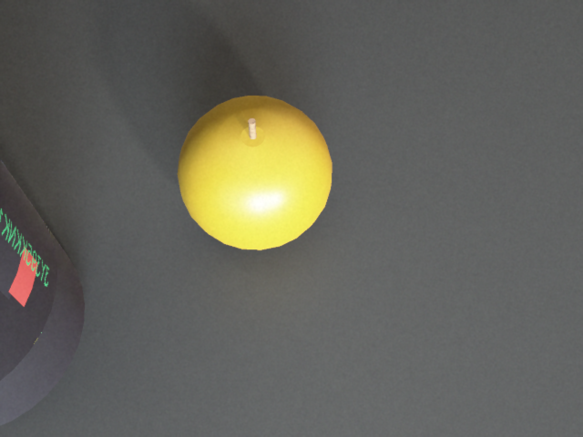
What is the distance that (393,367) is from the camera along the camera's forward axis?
289mm

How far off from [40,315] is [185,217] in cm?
8.4

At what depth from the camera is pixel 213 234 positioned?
283 mm

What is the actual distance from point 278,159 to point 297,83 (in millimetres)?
88

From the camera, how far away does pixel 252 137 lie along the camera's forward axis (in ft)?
0.870

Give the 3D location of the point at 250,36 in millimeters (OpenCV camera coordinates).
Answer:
(-19, -86, 353)

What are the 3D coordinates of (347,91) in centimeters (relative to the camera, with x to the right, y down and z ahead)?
(2.6, -5.8, 34.1)

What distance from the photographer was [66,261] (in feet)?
0.932

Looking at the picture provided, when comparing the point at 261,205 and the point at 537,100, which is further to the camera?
the point at 537,100

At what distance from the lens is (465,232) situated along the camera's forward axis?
313mm

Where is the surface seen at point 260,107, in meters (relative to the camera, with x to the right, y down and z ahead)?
(-0.011, -0.041, 0.275)

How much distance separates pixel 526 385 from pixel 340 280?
0.269ft

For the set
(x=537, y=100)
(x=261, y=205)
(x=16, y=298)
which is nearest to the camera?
(x=16, y=298)

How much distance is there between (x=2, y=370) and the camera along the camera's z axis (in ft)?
0.788

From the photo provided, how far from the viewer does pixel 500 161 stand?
32.7cm

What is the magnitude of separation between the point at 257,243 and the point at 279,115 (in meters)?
0.048

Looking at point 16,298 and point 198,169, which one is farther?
point 198,169

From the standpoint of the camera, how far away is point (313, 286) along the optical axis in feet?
0.990

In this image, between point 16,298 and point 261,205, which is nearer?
point 16,298

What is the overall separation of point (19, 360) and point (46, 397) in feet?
0.137

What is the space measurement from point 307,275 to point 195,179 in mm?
65

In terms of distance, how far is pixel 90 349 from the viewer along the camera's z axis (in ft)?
0.951

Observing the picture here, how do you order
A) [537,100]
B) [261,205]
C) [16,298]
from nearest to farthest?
[16,298]
[261,205]
[537,100]
